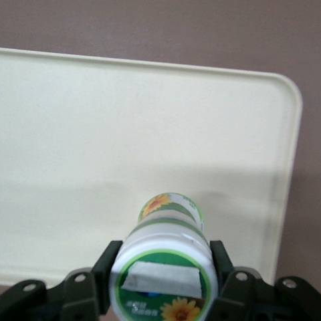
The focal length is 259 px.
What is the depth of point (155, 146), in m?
0.288
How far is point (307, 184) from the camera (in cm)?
29.5
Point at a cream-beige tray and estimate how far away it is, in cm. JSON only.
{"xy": [67, 134], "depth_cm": 28.7}
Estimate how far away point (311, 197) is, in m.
0.298
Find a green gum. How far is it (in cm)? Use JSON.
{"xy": [165, 257], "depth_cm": 12.1}
